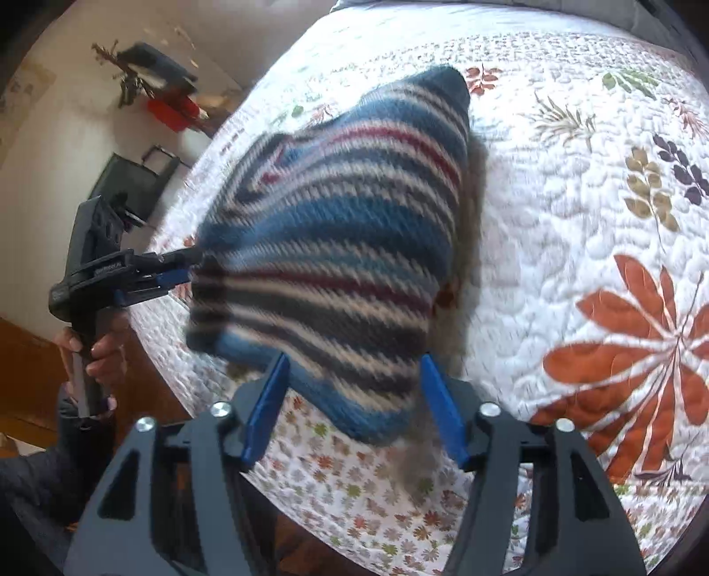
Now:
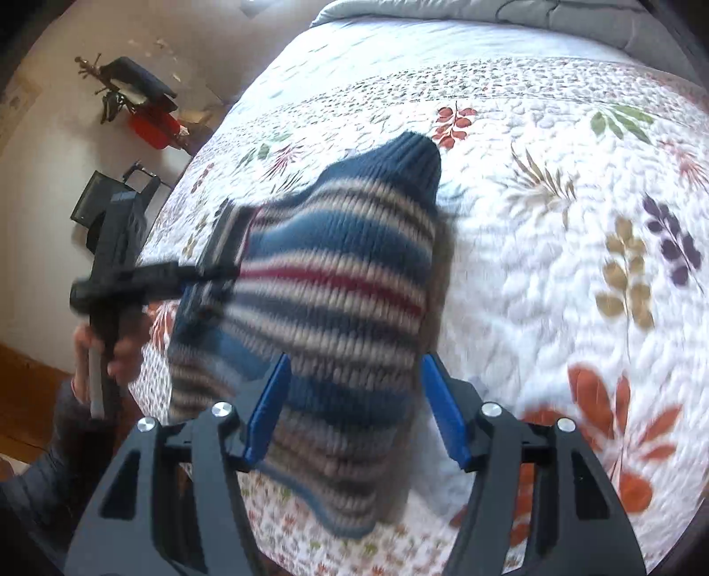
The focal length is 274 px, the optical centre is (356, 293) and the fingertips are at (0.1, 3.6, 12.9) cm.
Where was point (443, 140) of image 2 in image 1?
[474, 89]
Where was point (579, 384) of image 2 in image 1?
[627, 271]
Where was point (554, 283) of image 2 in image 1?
[587, 188]
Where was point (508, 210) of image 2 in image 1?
[539, 135]
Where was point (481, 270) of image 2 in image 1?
[523, 177]
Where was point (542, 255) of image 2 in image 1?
[573, 167]
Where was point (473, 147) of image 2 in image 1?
[501, 94]
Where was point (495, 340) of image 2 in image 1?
[544, 230]
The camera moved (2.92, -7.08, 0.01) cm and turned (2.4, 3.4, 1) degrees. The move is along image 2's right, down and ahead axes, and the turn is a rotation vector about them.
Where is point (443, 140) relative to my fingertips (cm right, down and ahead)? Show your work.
Match in image 1: (474, 89)
Lens distortion: too large to triangulate
Estimated depth ≈ 26.1 cm
Right of the camera ≈ 9.7 cm
Down from the camera ≈ -17.2 cm
Offset = (right, down, depth) − fingertips = (9.7, -17.2, 26.1) − (0.1, 3.6, 12.9) = (9.6, -20.8, 13.2) cm
Between the fingers? no
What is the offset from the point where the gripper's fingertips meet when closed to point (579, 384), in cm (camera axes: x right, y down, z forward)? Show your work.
Match in image 1: (627, 271)
Lens distortion: too large to triangulate
Estimated depth ≈ 12.1 cm
Right of the camera ≈ 13.9 cm
Down from the camera ≈ 5.6 cm
Offset = (right, down, depth) − fingertips = (13.9, 5.6, 12.1) − (0.1, 3.6, 12.9) = (13.8, 2.0, -0.8) cm
Between the fingers? no
